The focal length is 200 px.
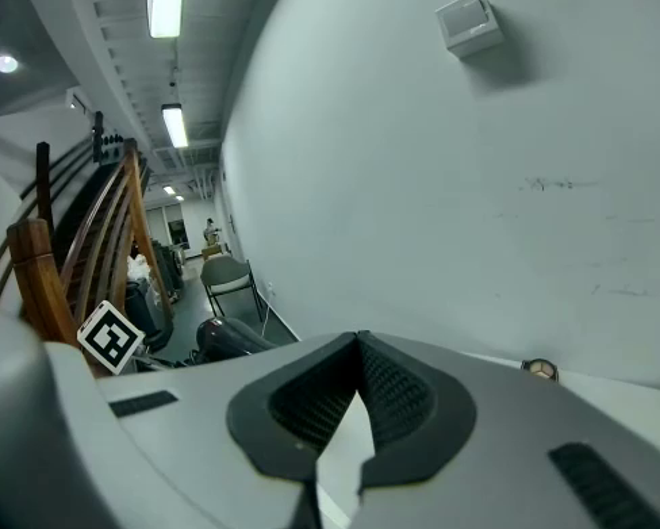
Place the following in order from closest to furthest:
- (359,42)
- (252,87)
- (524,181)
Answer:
(524,181)
(359,42)
(252,87)

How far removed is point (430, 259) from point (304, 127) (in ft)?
2.06

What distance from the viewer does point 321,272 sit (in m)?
0.88

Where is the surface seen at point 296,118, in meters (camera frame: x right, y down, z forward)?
(-0.143, -0.559, 0.675)

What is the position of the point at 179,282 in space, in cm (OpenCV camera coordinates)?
(-281.7, 39.7, 349.0)

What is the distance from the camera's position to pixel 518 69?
0.14 metres

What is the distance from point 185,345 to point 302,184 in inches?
84.31

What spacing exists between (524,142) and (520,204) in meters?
0.09

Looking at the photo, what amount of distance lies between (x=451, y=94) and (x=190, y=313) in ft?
11.04

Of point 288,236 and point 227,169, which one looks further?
point 227,169

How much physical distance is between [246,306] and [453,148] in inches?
106.97

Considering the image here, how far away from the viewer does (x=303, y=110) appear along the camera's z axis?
2.030 feet

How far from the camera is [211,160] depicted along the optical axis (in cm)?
320.8

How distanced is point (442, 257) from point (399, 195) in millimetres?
163

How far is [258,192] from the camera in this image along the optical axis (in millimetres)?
1387

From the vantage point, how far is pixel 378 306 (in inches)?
24.01

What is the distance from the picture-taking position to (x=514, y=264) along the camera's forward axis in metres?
0.26

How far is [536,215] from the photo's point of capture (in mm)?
206

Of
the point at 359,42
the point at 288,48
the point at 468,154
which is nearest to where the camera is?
the point at 468,154

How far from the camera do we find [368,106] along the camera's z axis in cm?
38.9

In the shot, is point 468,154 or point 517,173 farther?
point 468,154

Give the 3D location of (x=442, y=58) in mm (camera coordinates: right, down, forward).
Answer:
(188, -352, 214)

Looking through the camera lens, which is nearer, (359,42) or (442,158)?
(442,158)
